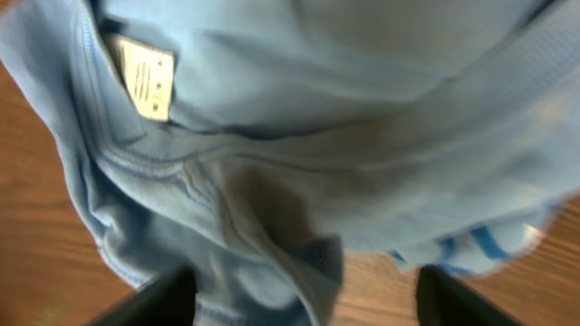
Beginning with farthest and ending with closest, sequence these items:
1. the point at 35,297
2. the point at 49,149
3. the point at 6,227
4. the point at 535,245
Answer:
the point at 35,297
the point at 6,227
the point at 49,149
the point at 535,245

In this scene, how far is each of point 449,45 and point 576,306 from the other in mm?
168

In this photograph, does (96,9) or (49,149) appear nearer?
(96,9)

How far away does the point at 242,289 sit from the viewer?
5.64 inches

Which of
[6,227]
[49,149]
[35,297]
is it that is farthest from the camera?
[35,297]

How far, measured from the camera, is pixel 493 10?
4.72 inches

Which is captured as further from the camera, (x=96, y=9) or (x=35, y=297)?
(x=35, y=297)

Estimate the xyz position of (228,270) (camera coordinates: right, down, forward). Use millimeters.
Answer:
(-24, 42, 143)

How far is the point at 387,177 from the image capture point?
13.3cm

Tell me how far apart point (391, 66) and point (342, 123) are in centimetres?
2.7

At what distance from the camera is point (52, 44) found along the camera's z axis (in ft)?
0.45

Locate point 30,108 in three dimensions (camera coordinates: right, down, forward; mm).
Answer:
(-163, -35, 230)

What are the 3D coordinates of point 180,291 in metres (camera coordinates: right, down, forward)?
(-0.025, 0.030, 0.085)

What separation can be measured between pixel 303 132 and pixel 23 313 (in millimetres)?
328

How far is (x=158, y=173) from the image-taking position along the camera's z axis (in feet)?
0.46

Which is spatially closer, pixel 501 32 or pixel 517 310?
pixel 501 32

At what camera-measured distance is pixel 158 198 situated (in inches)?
5.55

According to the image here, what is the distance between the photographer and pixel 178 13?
123mm

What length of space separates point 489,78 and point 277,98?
0.08 meters

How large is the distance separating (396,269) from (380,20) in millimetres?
144

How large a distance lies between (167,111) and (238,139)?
30mm

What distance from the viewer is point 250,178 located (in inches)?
5.39

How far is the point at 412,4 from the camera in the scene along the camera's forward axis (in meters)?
0.12
